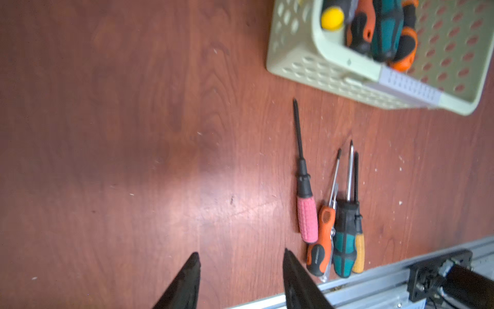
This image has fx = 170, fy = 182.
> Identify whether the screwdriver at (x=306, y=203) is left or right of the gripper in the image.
right
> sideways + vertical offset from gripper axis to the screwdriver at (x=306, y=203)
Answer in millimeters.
right 73 mm, down 50 mm
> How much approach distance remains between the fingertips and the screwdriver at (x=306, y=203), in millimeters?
96 mm
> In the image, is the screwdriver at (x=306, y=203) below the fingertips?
no
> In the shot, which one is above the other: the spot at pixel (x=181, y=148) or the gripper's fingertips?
the spot at pixel (x=181, y=148)
